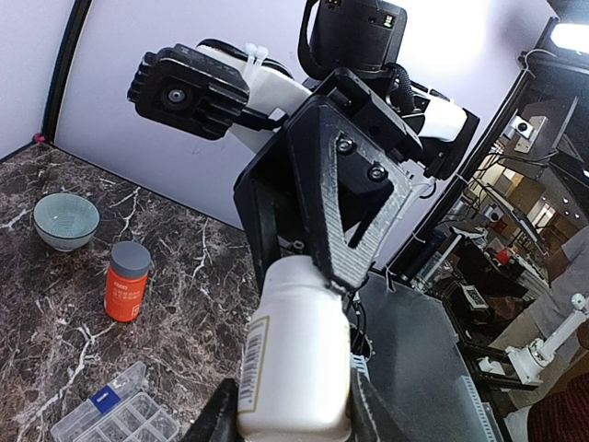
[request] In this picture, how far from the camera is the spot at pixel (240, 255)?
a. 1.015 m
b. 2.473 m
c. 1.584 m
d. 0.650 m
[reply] d.
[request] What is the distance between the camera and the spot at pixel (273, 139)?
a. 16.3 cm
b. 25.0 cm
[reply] a.
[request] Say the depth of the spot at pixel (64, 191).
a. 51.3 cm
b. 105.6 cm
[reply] a.
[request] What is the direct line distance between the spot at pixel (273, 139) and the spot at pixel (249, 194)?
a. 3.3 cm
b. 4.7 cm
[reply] a.
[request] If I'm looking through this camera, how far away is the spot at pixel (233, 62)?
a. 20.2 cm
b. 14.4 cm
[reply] b.
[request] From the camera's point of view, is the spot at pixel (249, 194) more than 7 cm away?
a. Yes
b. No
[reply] a.
